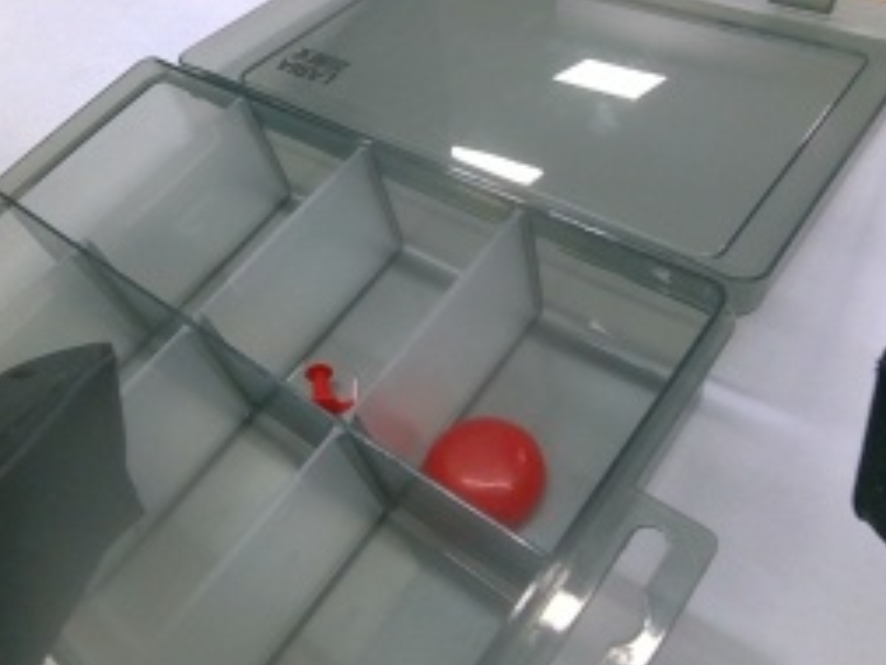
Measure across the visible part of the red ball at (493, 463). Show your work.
True size: about 2.6 cm
Edges: (447, 434), (541, 494)
Size in the image = sqrt((541 - 447)^2 + (494 - 434)^2) = 112 px
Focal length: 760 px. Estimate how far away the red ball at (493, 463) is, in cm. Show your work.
Depth = focal length * true size / size in the image = 760 * 2.6 / 112 = 17.6 cm
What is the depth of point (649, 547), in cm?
13.4
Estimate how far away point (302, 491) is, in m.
0.149
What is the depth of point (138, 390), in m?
0.170
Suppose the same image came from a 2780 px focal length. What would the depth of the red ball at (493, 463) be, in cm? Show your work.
Depth = focal length * true size / size in the image = 2780 * 2.6 / 112 = 64.5 cm
